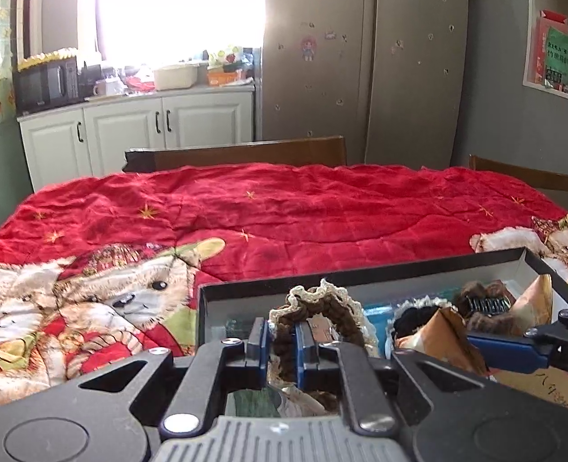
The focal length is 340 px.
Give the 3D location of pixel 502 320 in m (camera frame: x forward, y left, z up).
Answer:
(0.202, -0.161, -0.064)

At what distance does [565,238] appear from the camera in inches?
14.86

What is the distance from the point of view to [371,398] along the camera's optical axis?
0.069m

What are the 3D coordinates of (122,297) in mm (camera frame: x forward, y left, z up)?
(263, 141, -57)

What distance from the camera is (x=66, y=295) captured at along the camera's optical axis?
25.9 cm

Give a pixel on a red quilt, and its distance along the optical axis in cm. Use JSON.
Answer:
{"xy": [308, 211], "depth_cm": 40.7}

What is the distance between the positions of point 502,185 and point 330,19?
96.6 cm

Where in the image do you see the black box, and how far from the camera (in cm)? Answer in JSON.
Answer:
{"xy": [374, 275], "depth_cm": 25.2}

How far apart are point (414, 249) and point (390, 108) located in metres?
1.160

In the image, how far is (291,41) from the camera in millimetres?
1144

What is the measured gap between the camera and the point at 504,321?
0.664 ft

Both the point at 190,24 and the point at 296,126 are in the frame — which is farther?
the point at 190,24

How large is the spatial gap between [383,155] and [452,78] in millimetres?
506

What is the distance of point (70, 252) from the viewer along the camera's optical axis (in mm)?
313

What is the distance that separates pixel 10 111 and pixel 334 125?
73.80 inches

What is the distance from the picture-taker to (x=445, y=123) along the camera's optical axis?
1376mm

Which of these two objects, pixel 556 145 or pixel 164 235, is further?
pixel 556 145

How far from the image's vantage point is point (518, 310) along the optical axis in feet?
0.717

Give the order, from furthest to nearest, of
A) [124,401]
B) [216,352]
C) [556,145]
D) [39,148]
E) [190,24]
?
[190,24] → [39,148] → [556,145] → [216,352] → [124,401]
